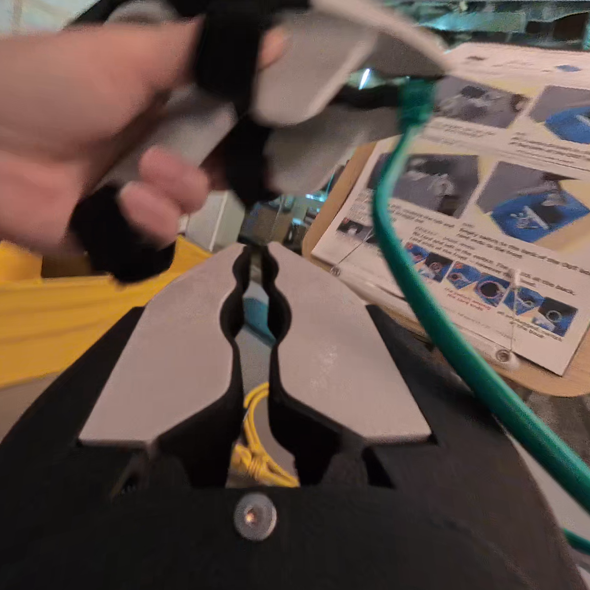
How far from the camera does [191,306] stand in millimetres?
94

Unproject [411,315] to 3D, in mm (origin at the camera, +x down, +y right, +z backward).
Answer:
(20, 122, -406)

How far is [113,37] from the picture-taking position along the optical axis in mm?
100

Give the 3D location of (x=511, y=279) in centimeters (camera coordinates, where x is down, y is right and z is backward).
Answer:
(-2.0, 22.0, -39.5)

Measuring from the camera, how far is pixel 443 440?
6.9 cm

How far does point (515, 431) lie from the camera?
73 mm

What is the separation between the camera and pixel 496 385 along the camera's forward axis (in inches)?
2.96

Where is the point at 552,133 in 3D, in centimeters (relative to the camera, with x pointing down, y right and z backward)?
(-18.1, 27.9, -41.1)

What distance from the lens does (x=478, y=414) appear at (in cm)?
7.5

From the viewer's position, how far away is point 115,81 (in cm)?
10.2

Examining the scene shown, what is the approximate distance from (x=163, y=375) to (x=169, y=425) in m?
0.012

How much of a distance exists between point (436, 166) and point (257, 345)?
0.328 m

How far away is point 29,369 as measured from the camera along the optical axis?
0.290 meters

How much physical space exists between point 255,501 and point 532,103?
21.08 inches

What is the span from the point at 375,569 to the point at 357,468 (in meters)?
0.015

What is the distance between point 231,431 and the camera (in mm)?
78

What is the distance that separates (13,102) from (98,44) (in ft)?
0.100

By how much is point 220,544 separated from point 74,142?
120mm
